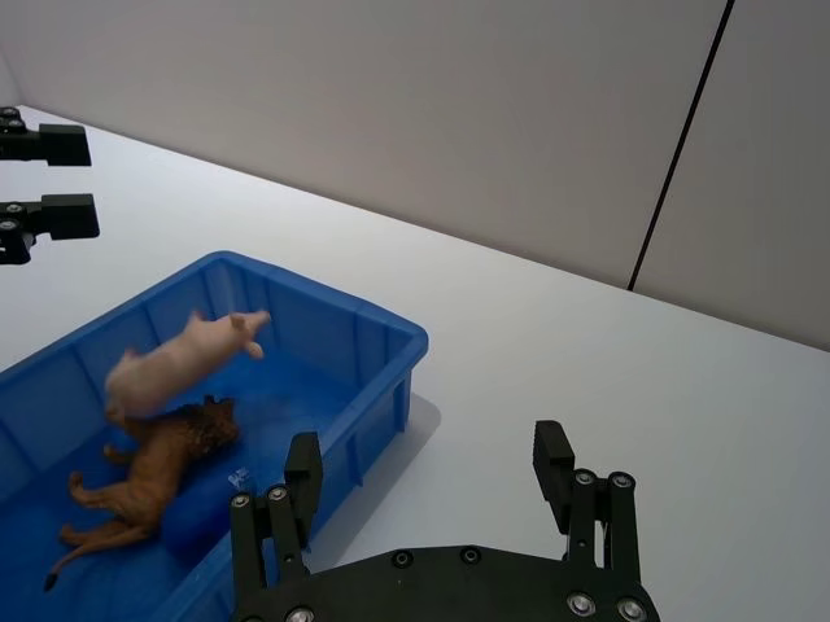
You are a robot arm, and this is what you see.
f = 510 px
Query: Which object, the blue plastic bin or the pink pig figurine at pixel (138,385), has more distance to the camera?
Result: The blue plastic bin.
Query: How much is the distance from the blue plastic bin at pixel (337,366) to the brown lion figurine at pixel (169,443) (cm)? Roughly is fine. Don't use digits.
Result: Twelve centimetres.
